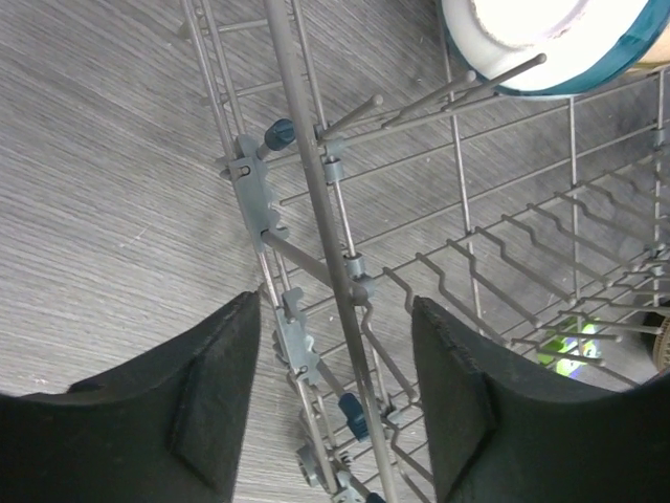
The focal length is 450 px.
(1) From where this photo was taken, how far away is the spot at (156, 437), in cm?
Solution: 7.0 cm
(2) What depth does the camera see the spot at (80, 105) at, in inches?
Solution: 8.6 in
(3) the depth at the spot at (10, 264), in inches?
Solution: 8.7 in
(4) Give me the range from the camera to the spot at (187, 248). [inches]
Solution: 10.2 in
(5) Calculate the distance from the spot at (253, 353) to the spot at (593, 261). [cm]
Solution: 40.3 cm
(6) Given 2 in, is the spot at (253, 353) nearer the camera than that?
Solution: No
